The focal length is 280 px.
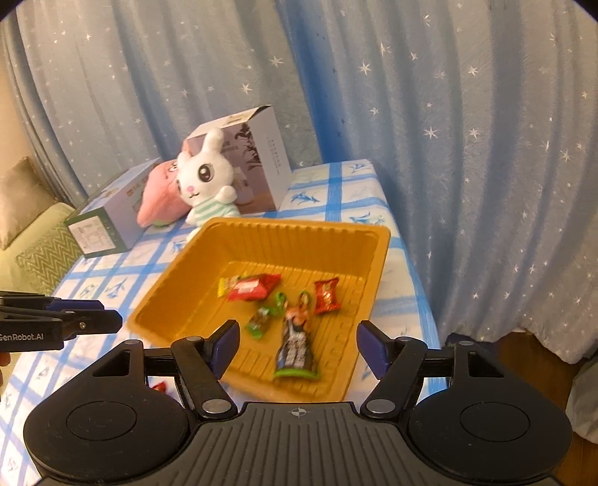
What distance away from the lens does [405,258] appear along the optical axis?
0.357 m

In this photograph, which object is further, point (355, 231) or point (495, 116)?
point (495, 116)

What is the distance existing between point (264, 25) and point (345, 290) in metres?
0.562

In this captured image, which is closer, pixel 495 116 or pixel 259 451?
pixel 259 451

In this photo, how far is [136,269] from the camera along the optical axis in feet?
1.646

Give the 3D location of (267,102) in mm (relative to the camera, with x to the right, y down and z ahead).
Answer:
(-70, -353, 560)

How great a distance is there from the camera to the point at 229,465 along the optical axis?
0.039 m

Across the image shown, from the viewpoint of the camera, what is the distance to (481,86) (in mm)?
368

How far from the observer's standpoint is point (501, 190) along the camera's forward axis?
52.3 cm

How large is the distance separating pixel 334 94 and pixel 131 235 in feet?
1.900

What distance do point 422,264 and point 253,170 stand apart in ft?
1.850

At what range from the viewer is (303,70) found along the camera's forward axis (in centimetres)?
53.0

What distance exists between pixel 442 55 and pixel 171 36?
26.81 inches

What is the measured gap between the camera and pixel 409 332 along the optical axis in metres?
0.278

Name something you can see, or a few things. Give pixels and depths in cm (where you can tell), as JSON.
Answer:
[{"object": "green-and-white box", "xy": [108, 213], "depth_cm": 51.0}, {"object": "grey carton", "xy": [258, 164], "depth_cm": 47.1}, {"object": "white plush rabbit", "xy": [203, 183], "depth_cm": 42.3}, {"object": "orange tray", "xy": [377, 258], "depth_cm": 27.6}, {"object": "small red candy", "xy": [160, 387]}, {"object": "long dark bar", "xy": [297, 344], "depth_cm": 27.9}]

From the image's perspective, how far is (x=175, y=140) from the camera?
2.572 feet

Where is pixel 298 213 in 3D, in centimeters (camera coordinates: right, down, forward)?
(-0.1, -8.2, 50.4)

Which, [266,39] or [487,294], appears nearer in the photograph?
[266,39]
